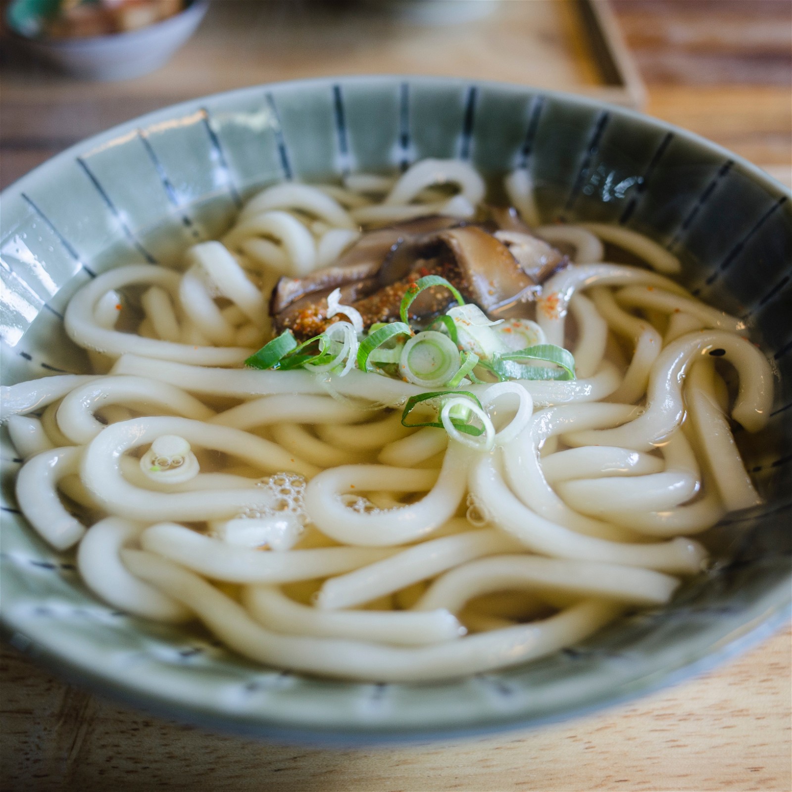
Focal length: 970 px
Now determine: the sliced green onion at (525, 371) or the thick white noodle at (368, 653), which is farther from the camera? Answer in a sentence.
Between the sliced green onion at (525, 371) and the thick white noodle at (368, 653), the greater distance from the camera belongs to the sliced green onion.
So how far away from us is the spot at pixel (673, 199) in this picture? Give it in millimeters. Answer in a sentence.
The z-distance from the camera to the spot at pixel (673, 199) is 260 mm.
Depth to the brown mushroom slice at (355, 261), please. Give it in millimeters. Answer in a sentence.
The camera depth at the brown mushroom slice at (355, 261) is 262 mm.
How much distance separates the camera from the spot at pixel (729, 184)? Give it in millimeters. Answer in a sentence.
The distance from the camera to the spot at pixel (729, 184) is 244 mm.
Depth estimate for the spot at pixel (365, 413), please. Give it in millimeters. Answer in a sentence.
Measured from the camera, the spot at pixel (365, 413) is 235 mm away.
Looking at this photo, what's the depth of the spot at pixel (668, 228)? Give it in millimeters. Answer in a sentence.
The distance between the lens and the spot at pixel (668, 228) is 266 mm.
